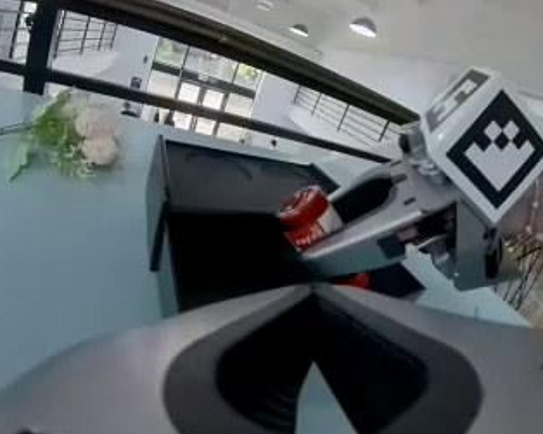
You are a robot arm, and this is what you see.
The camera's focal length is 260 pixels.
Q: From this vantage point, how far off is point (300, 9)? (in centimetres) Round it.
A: about 508 cm
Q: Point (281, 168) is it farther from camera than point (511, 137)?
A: yes
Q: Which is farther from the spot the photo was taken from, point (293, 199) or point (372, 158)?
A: point (372, 158)
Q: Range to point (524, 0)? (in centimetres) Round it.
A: about 188 cm
